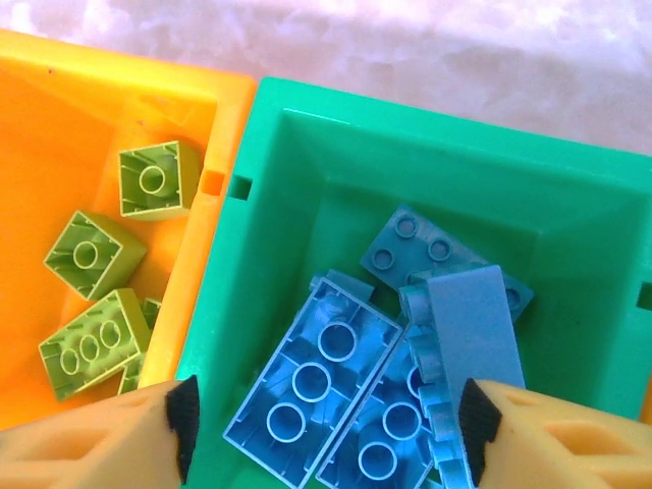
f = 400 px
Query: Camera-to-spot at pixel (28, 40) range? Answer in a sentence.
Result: Looking through the camera, the spot at pixel (28, 40) is about 139 millimetres away.
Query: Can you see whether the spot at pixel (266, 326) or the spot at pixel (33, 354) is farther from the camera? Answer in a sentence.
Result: Of the spot at pixel (266, 326) and the spot at pixel (33, 354), the more distant from the viewpoint is the spot at pixel (33, 354).
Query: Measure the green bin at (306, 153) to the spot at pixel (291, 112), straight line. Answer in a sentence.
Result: Between the green bin at (306, 153) and the spot at pixel (291, 112), the distance is 30 millimetres.
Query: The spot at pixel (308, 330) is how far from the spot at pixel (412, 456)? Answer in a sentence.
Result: The 3D distance between the spot at pixel (412, 456) and the spot at pixel (308, 330) comes to 56 millimetres.
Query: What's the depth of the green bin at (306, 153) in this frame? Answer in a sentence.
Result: In camera coordinates, the green bin at (306, 153) has a depth of 150 millimetres.
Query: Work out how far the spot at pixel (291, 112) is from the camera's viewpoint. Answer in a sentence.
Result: The spot at pixel (291, 112) lies at roughly 120 millimetres from the camera.
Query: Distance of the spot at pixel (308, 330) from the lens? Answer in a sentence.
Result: As far as I can tell, the spot at pixel (308, 330) is 142 millimetres from the camera.
